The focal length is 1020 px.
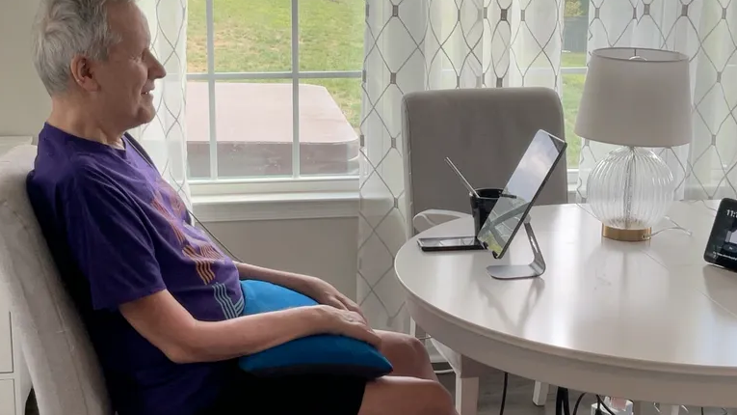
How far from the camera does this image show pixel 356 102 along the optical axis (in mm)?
3434

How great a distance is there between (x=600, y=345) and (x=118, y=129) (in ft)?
3.06

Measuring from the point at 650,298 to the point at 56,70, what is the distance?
3.77 ft

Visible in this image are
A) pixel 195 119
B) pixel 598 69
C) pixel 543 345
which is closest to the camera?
pixel 543 345

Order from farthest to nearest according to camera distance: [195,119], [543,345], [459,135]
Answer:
[195,119], [459,135], [543,345]

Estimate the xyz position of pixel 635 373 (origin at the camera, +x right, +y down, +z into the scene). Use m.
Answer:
(0.43, 0.26, 1.64)

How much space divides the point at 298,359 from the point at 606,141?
0.85 metres

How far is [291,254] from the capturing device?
3.37 m

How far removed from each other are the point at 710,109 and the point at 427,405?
1.90 metres

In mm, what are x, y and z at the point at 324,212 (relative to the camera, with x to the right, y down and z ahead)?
(-146, 17, 3350)

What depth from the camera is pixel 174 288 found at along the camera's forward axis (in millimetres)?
1815

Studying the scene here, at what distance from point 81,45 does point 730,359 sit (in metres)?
1.20

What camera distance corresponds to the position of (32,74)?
10.2 ft

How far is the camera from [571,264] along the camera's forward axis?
2.08 meters

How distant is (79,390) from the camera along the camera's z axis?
1721 mm

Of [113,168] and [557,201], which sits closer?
[113,168]

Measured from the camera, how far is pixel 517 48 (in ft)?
10.5

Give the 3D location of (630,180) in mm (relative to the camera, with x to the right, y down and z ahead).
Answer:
(570, -58, 2218)

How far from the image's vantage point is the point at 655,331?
1.73m

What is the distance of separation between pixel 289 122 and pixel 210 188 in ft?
1.13

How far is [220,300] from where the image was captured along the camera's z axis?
6.22 ft

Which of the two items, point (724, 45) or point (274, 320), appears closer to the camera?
point (274, 320)

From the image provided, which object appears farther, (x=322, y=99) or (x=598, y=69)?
(x=322, y=99)
